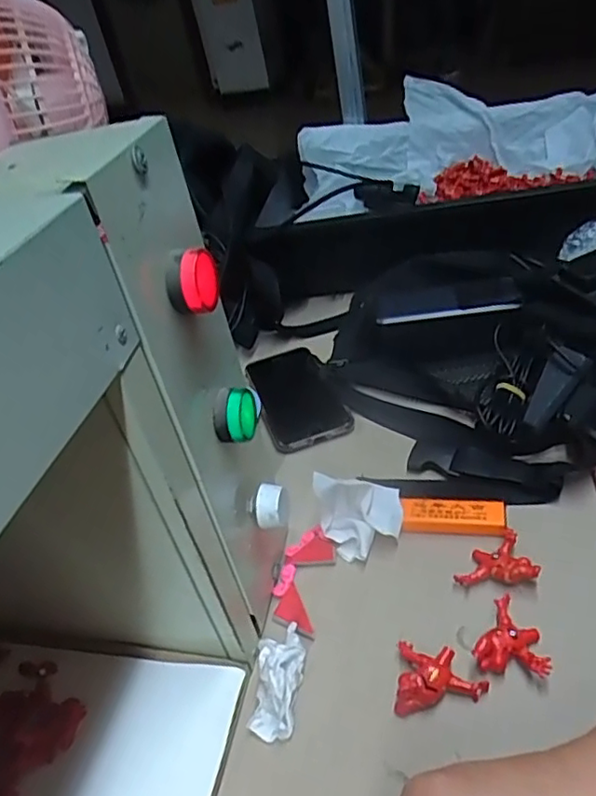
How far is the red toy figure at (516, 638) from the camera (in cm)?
33.8
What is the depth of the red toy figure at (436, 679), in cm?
33.1
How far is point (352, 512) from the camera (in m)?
0.390
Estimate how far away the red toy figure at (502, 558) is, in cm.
38.3
